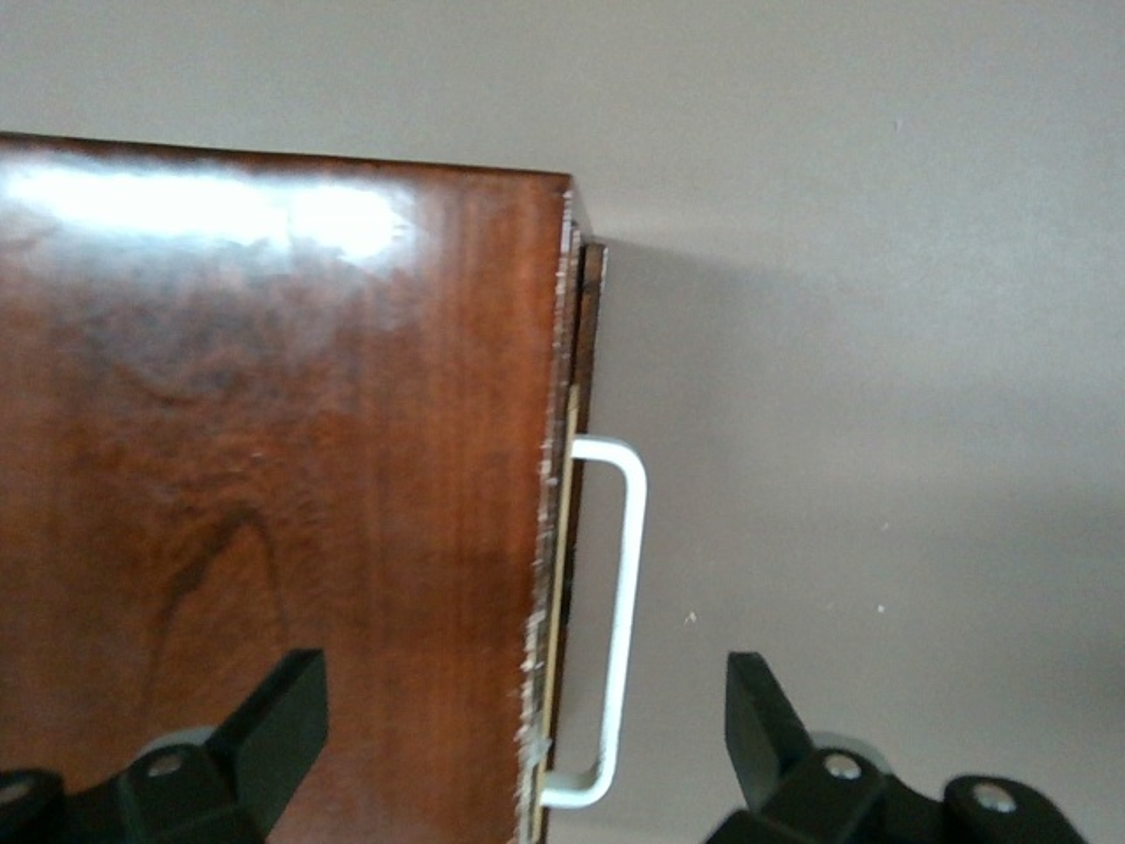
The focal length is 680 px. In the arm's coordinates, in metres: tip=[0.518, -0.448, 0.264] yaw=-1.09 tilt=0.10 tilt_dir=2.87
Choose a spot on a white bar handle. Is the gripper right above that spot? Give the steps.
White bar handle: pixel (556, 795)
Spot straight below the gripper: (550, 585)
Gap right in the image ≈ -0.004 m
Gap up in the image ≈ -0.103 m
Image right, in the arm's axes = (cos(yaw), sin(yaw)) = (cos(-1.09), sin(-1.09)) = (0.462, -0.887)
Image up, in the arm's axes = (-sin(yaw), cos(yaw)) = (0.887, 0.462)
Move = gap right * image right + gap up * image up = -0.004 * (0.462, -0.887) + (-0.103) * (0.887, 0.462) = (-0.093, -0.044) m
Goal = tip + move = (0.518, -0.448) + (-0.093, -0.044) = (0.425, -0.492) m
Distance to move = sqrt((-0.093)^2 + (-0.044)^2) = 0.103 m
Lined up (within 0.02 m)? 0.103 >= 0.02, so no
